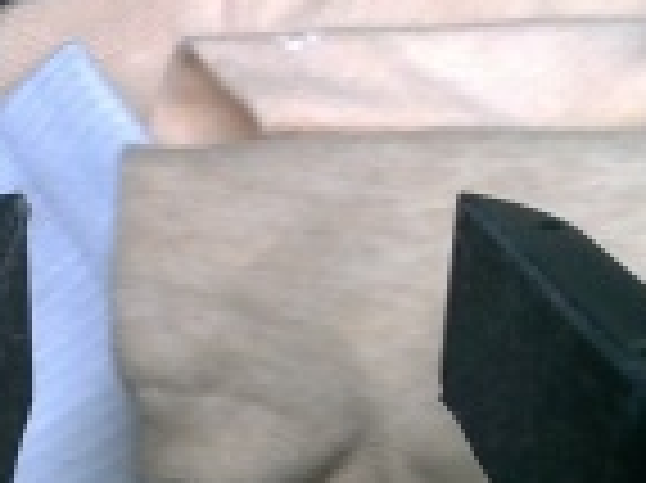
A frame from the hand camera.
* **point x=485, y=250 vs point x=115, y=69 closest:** point x=485, y=250
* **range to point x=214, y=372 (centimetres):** 11
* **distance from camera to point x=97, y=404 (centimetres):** 14
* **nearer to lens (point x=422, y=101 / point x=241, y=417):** point x=241, y=417
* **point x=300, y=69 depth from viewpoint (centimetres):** 15
